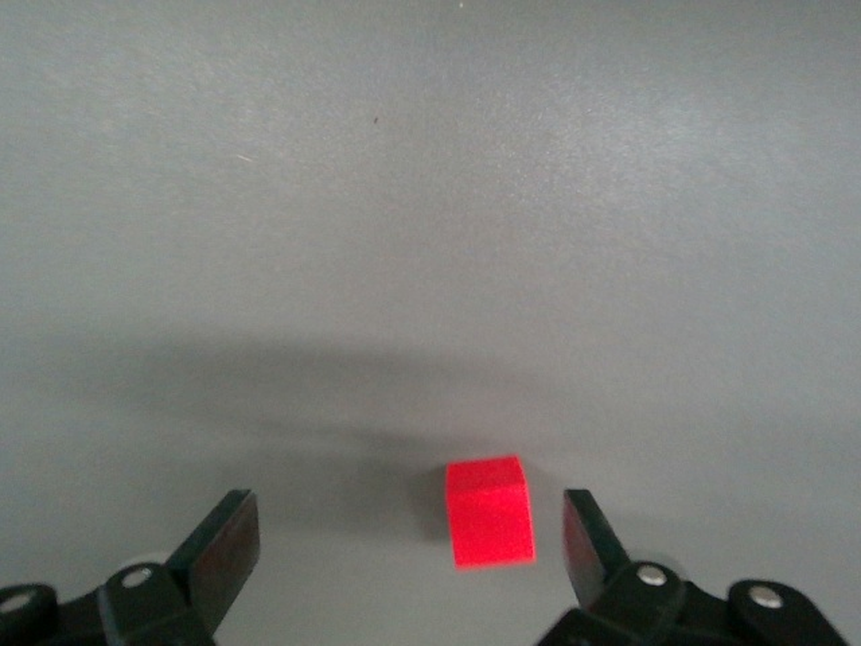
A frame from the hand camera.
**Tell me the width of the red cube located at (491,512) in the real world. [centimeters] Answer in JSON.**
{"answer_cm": 3.6}

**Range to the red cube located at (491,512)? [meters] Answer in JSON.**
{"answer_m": 0.226}

